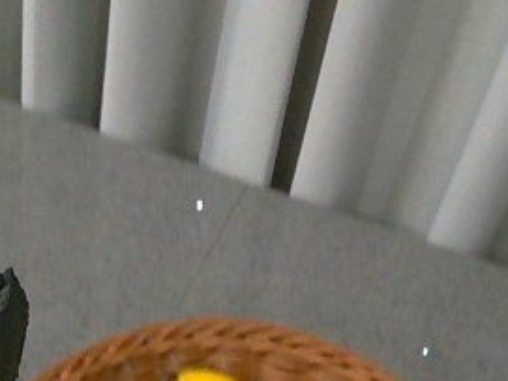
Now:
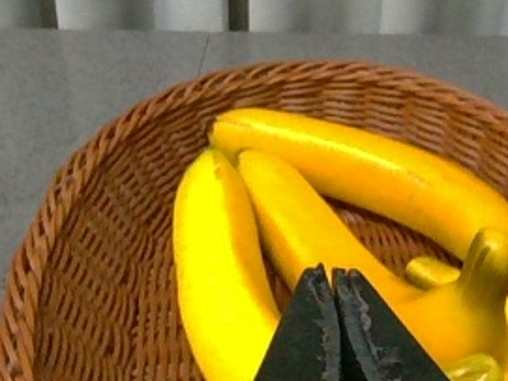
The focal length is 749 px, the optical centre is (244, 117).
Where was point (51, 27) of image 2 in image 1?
[93, 125]
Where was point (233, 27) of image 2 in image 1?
[275, 182]
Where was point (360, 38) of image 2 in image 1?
[405, 239]
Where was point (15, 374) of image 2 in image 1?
out of view
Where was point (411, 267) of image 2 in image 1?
out of view
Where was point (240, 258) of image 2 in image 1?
out of view
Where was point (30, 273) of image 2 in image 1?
out of view
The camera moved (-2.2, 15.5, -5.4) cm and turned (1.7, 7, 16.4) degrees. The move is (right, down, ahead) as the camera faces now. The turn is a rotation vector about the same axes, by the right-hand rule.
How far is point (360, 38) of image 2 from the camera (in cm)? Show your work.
Same point in image 1: (405, 239)
Lens distortion: small
Corrected for the turn = (405, 239) rotated by (-1.7, -7, -16.4) degrees = (343, 222)
Parallax in y = 222 - 38 = 184 px
Pixels from centre = 222 - 117 = 105 px
Depth = (focal length * move down - pixels from centre * move ahead) / parallax = (749 * 15.5 - 105 * (-5.4)) / 184 = (11609.5 - (-567)) / 184 = 12176.5 / 184 = 66.2 cm
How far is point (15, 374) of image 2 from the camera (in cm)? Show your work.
Same point in image 1: out of view, so can't triangulate
Depth: about 26.2 cm
